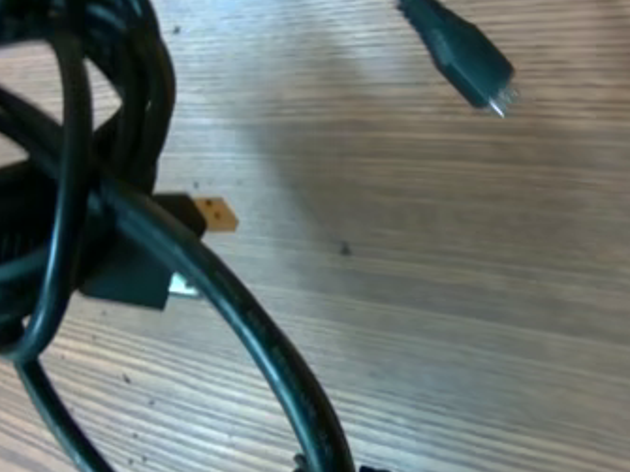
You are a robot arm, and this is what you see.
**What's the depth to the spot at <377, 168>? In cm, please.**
Around 26.4 cm.

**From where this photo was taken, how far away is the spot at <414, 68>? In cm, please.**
Around 25.0 cm.

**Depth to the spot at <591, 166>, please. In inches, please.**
Around 8.7 in.

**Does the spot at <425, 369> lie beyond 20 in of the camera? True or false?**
False.

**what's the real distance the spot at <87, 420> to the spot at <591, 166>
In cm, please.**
Around 33.6 cm.

